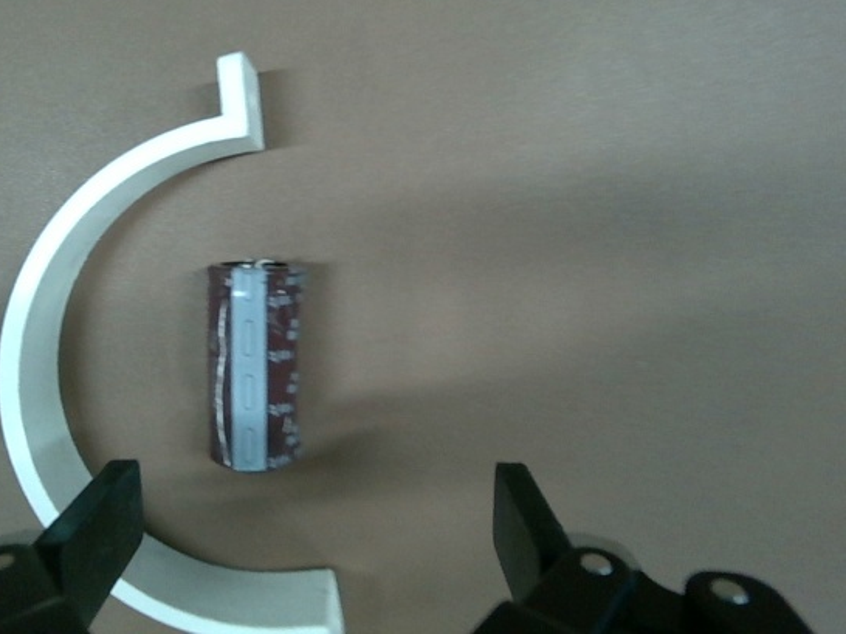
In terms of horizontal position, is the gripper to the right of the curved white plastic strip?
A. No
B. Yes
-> B
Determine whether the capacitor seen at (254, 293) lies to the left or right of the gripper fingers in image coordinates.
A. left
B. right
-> A
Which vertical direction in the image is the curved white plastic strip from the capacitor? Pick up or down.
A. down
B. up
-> A
